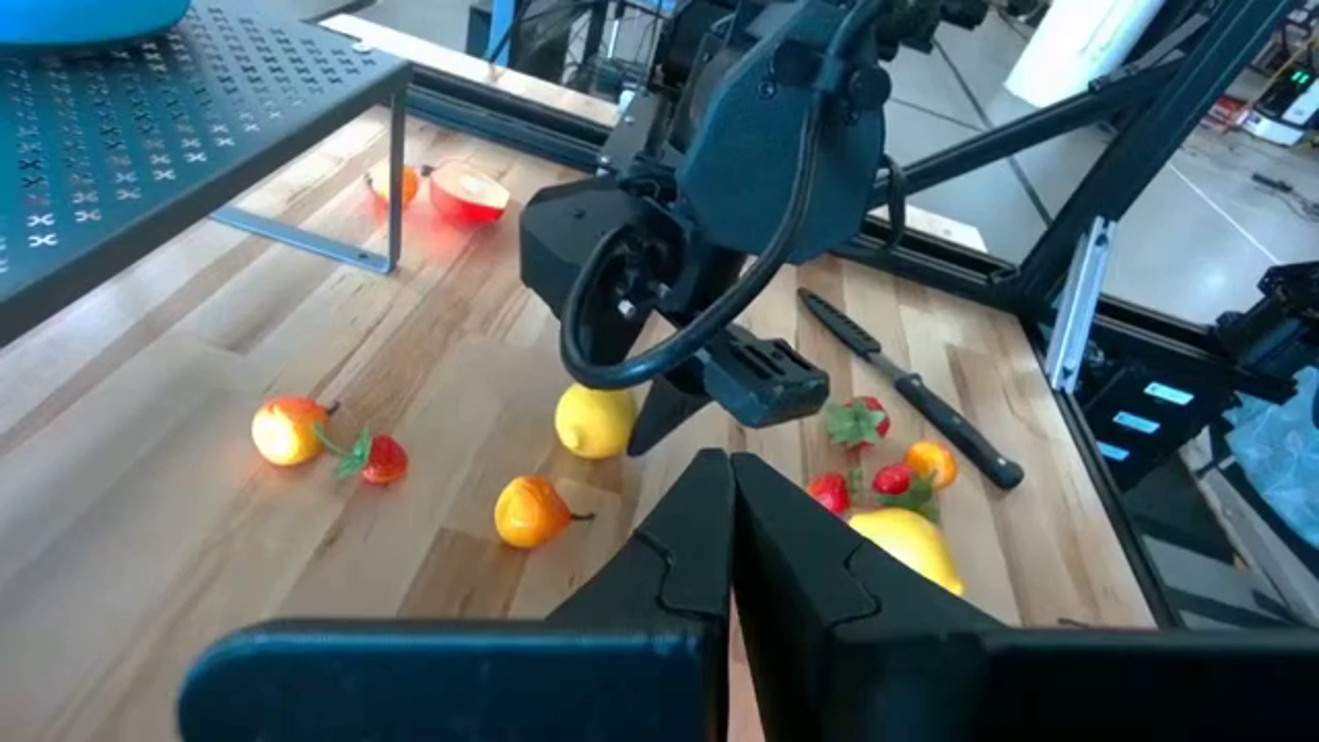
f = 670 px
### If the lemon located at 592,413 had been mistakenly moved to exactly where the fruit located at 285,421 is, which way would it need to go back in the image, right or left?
right

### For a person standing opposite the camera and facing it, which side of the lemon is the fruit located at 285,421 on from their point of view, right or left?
right

